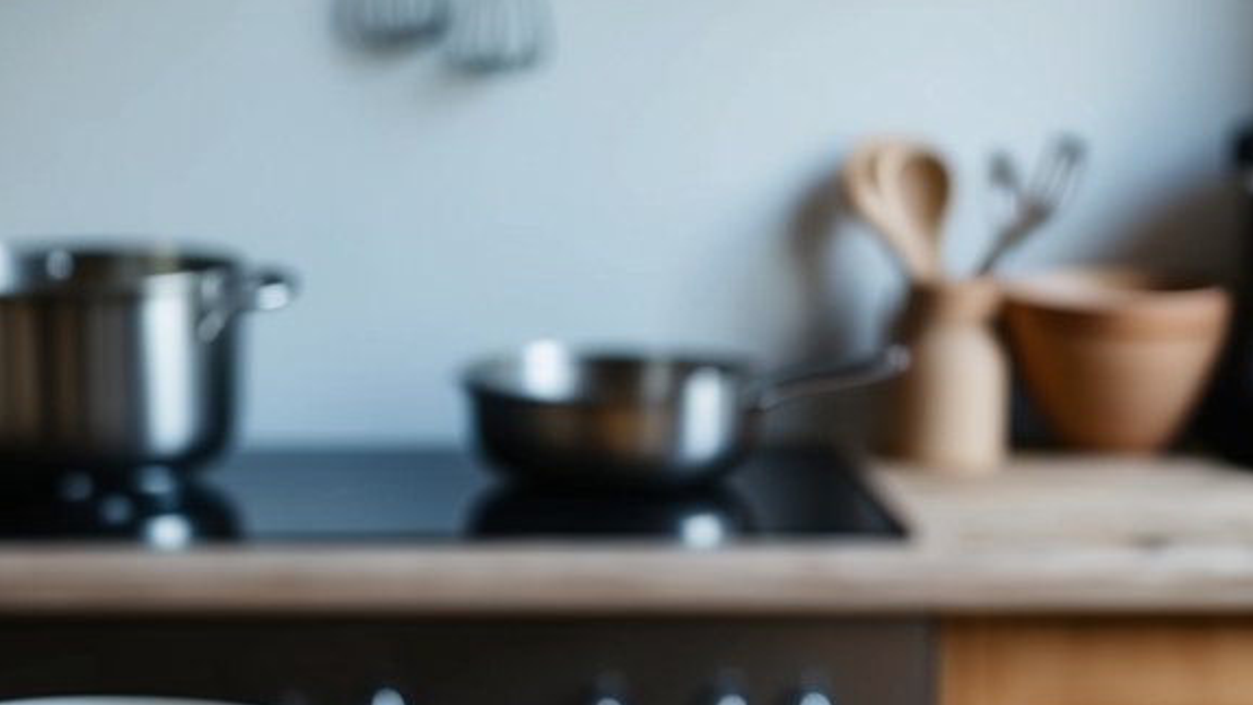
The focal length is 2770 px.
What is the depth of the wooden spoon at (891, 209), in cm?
284.8
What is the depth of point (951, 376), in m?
2.742
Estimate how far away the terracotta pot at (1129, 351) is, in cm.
274.6
